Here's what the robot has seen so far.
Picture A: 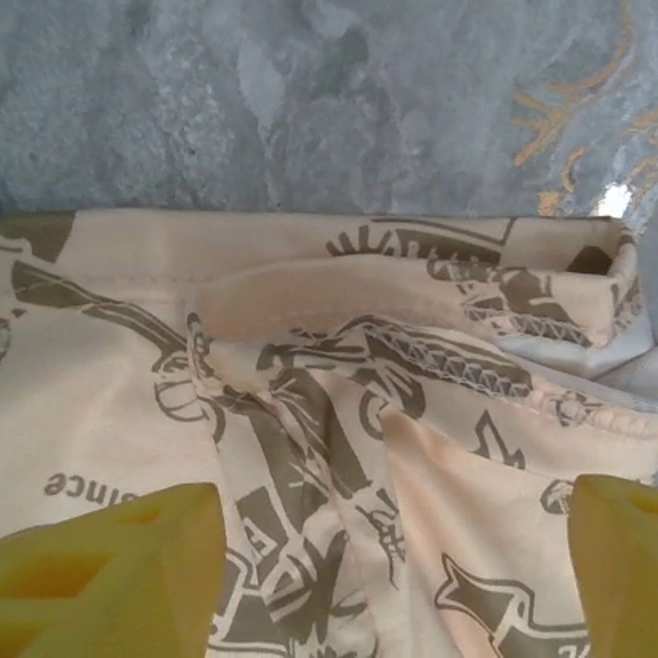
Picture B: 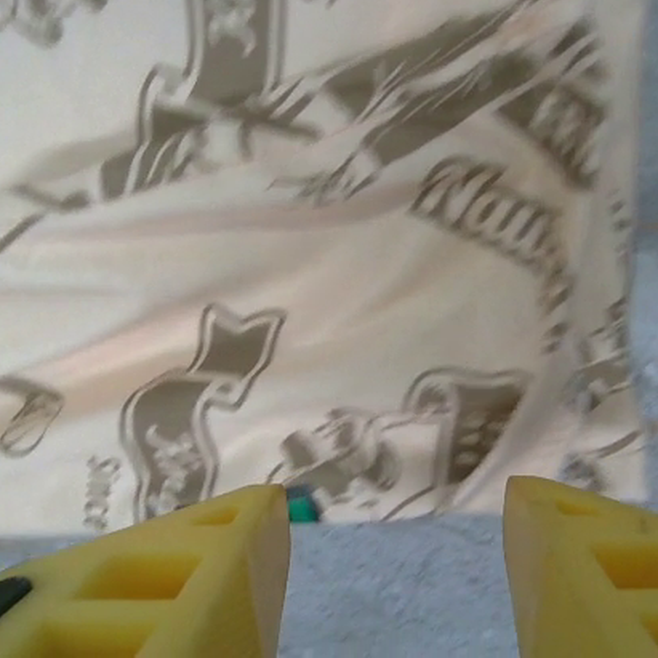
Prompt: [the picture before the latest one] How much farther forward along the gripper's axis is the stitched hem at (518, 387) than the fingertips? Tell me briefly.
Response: 36 mm forward.

